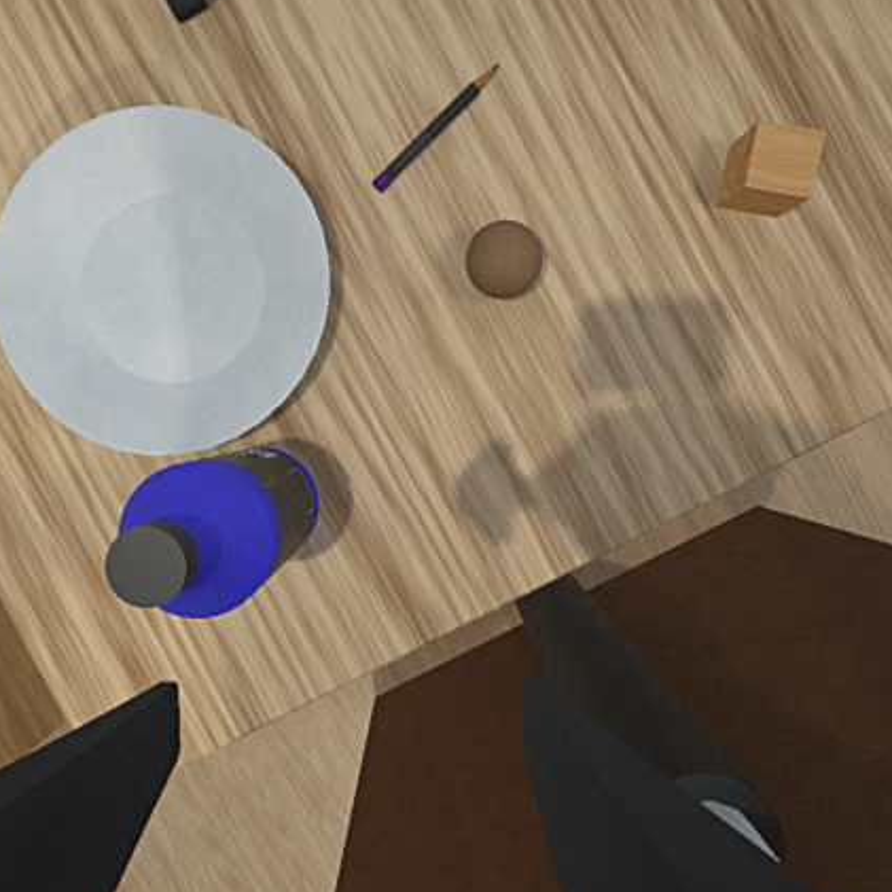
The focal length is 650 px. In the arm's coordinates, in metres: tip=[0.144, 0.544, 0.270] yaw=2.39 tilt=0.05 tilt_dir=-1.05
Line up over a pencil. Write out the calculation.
Pencil: at (431, 132)
Where the gripper would land: (408, 505)
Gap right in the picture ≈ 0.017 m
Gap up in the picture ≈ 0.217 m
Picture right, in the arm's axes = (cos(yaw), sin(yaw)) = (cos(2.39), sin(2.39)) = (-0.731, 0.683)
Picture up, in the arm's axes = (-sin(yaw), cos(yaw)) = (-0.683, -0.731)
Move = gap right × picture right + gap up × picture up = 0.017 × (-0.731, 0.683) + 0.217 × (-0.683, -0.731) = (-0.161, -0.147) m
Goal = tip + move = (0.144, 0.544) + (-0.161, -0.147) = (-0.017, 0.397) m
Length of the move = √((-0.161)² + (-0.147)²) = 0.218 m
Lined up to begin with (within 0.02 m)? 0.218 ≥ 0.02, so no
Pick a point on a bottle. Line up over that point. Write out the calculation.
Bottle: at (210, 532)
Where the gripper would land: (408, 505)
Gap right in the picture ≈ -0.073 m
Gap up in the picture ≈ 0.009 m, after correcting for the viewing angle (in raw pixels, the point is below the landing spot)
Picture right, in the arm's axes = (cos(yaw), sin(yaw)) = (cos(2.39), sin(2.39)) = (-0.731, 0.683)
Picture up, in the arm's axes = (-sin(yaw), cos(yaw)) = (-0.683, -0.731)
Move = gap right × picture right + gap up × picture up = -0.073 × (-0.731, 0.683) + 0.009 × (-0.683, -0.731) = (0.047, -0.056) m
Goal = tip + move = (0.144, 0.544) + (0.047, -0.056) = (0.191, 0.488) m
Length of the move = √(0.047² + (-0.056)²) = 0.073 m
Lined up to begin with (within 0.02 m)? 0.073 ≥ 0.02, so no
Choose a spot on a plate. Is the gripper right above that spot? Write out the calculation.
Plate: at (159, 280)
Where the gripper would land: (408, 505)
Gap right in the picture ≈ -0.147 m
Gap up in the picture ≈ 0.137 m
Picture right, in the arm's axes = (cos(yaw), sin(yaw)) = (cos(2.39), sin(2.39)) = (-0.731, 0.683)
Picture up, in the arm's axes = (-sin(yaw), cos(yaw)) = (-0.683, -0.731)
Move = gap right × picture right + gap up × picture up = -0.147 × (-0.731, 0.683) + 0.137 × (-0.683, -0.731) = (0.014, -0.201) m
Goal = tip + move = (0.144, 0.544) + (0.014, -0.201) = (0.158, 0.343) m
Length of the move = √(0.014² + (-0.201)²) = 0.201 m
Lined up (within 0.02 m)? 0.201 ≥ 0.02, so no
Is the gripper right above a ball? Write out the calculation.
Ball: at (503, 259)
Where the gripper would land: (408, 505)
Gap right in the picture ≈ 0.054 m
Gap up in the picture ≈ 0.135 m
Picture right, in the arm's axes = (cos(yaw), sin(yaw)) = (cos(2.39), sin(2.39)) = (-0.731, 0.683)
Picture up, in the arm's axes = (-sin(yaw), cos(yaw)) = (-0.683, -0.731)
Move = gap right × picture right + gap up × picture up = 0.054 × (-0.731, 0.683) + 0.135 × (-0.683, -0.731) = (-0.132, -0.062) m
Goal = tip + move = (0.144, 0.544) + (-0.132, -0.062) = (0.012, 0.482) m
Length of the move = √((-0.132)² + (-0.062)²) = 0.146 m
Lined up (within 0.02 m)? 0.146 ≥ 0.02, so no
